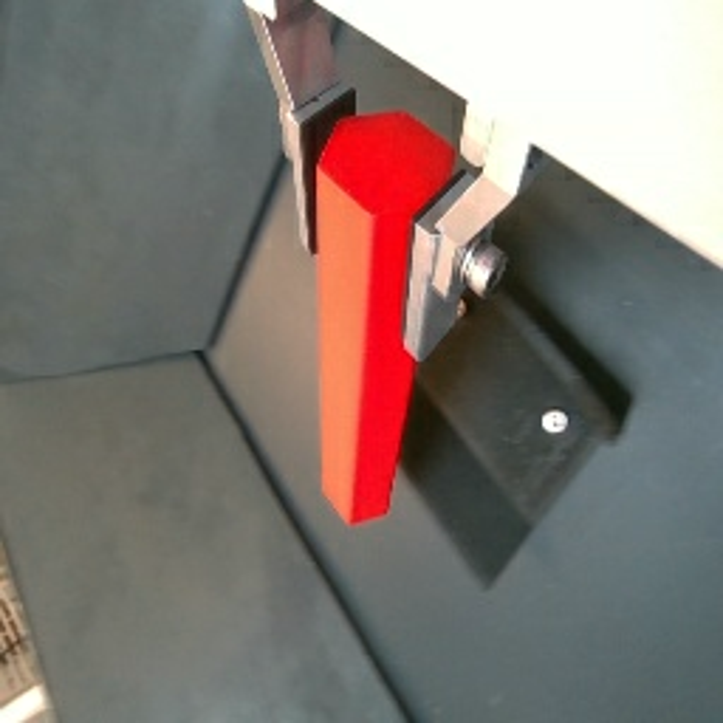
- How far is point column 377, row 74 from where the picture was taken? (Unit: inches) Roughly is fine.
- 12 inches or so.
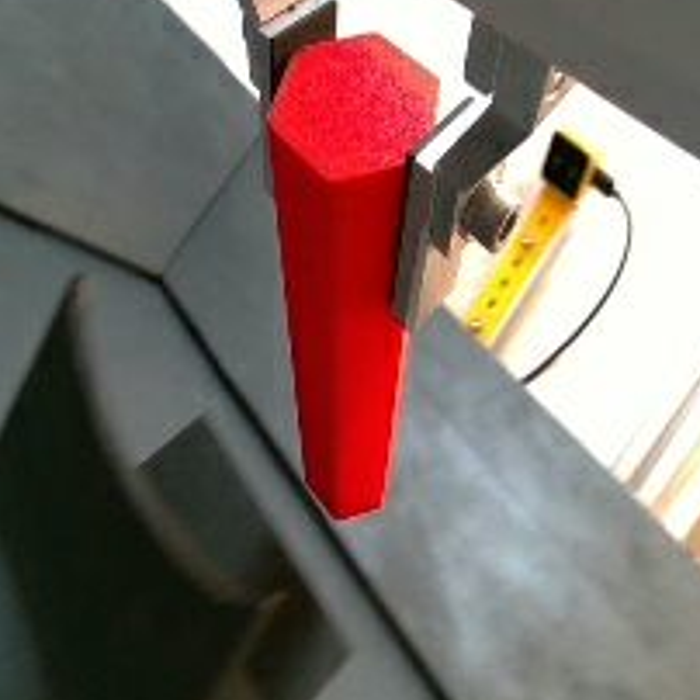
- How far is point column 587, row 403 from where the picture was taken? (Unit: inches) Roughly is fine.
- 21 inches or so.
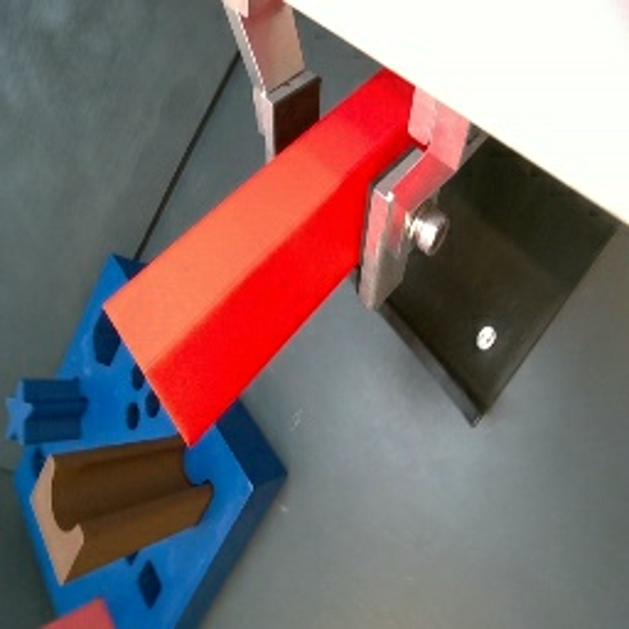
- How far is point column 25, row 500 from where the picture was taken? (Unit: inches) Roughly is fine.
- 16 inches or so.
